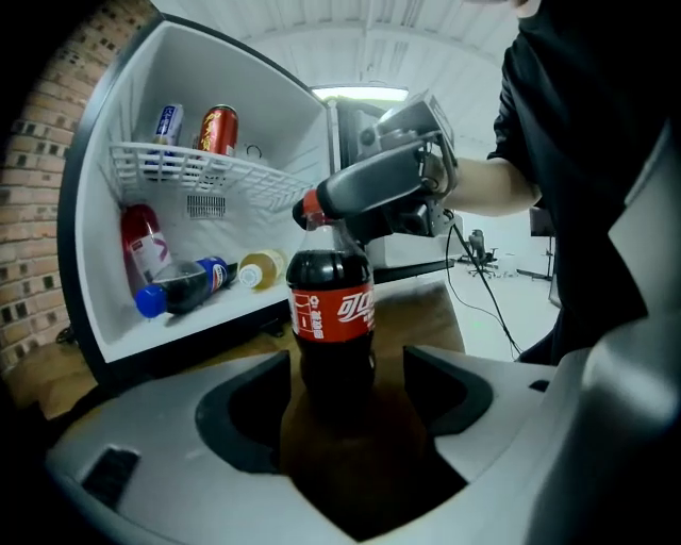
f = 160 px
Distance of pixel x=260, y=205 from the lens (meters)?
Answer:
about 0.397 m
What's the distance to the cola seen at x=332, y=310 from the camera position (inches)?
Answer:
about 3.3 in
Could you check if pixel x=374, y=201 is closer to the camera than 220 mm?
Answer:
yes
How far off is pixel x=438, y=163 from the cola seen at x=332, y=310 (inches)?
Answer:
about 5.9 in
